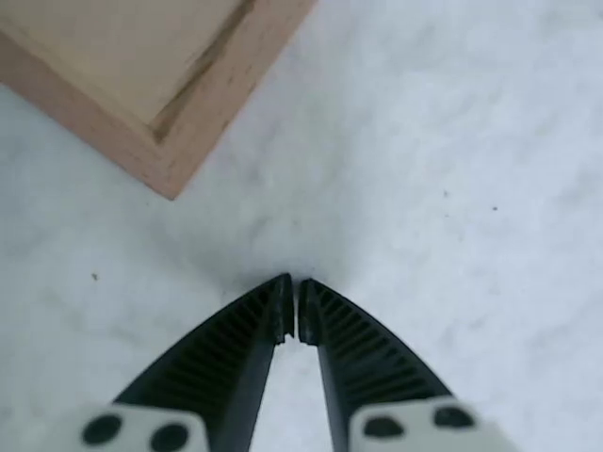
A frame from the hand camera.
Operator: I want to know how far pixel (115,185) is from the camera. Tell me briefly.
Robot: Estimated at 107 mm.
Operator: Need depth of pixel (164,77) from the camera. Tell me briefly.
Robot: It's 97 mm away.
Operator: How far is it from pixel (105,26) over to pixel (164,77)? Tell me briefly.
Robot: They're about 16 mm apart.
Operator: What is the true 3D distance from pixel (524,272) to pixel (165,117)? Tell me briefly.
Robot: 102 mm or so.
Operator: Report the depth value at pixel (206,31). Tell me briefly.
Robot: Depth: 94 mm.
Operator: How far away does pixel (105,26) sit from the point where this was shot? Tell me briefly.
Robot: Its depth is about 93 mm.
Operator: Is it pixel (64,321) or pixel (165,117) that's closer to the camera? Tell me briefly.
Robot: Pixel (165,117) is closer.
